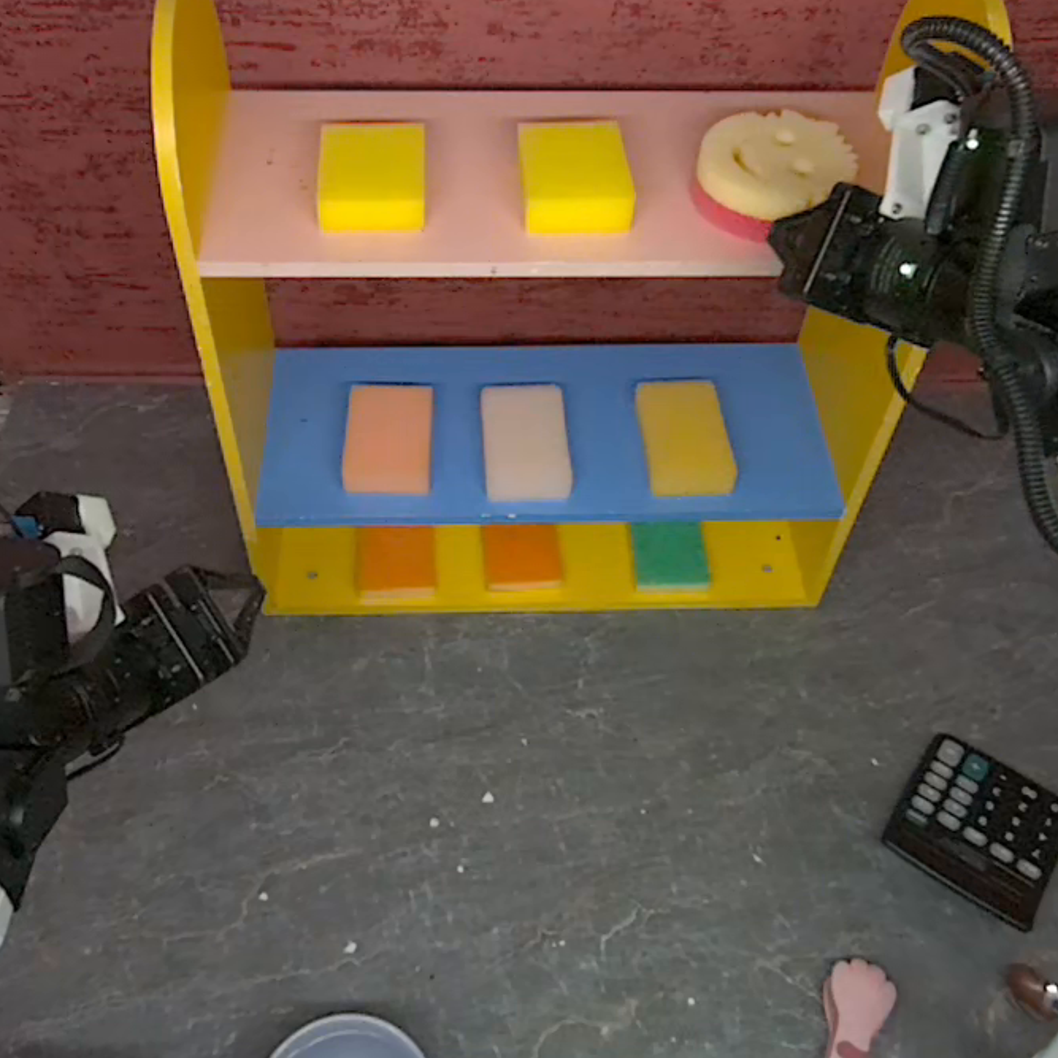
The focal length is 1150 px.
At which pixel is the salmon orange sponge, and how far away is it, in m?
(391, 430), 0.972 m
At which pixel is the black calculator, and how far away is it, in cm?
(985, 831), 89.8 cm
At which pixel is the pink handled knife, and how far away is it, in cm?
(860, 1001), 81.5 cm
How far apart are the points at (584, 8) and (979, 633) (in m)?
0.65
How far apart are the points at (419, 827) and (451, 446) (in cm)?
31.6
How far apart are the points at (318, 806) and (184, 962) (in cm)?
15.3
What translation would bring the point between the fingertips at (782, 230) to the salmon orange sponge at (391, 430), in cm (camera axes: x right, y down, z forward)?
-26.6, 11.2, 24.8
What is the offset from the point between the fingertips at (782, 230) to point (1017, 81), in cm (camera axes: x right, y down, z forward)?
3.5, -0.8, -24.0
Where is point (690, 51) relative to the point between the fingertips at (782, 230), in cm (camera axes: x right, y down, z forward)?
-1.3, -20.7, 24.3
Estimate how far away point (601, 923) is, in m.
0.88
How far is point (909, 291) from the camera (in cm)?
59.5
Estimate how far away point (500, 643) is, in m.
1.04
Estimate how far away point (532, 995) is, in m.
0.84
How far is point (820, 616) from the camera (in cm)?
105.6
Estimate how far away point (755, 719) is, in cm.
99.6
